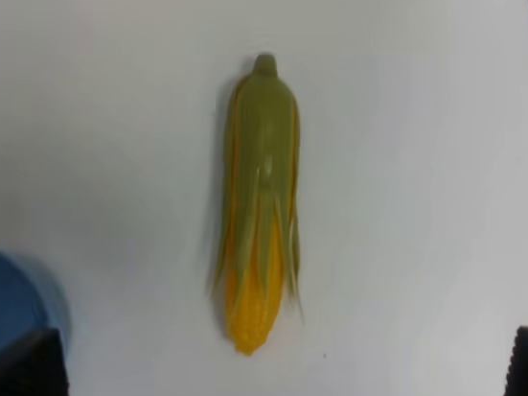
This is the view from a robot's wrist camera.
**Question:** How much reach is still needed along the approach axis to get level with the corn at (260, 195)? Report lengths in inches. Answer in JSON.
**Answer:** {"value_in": 10}

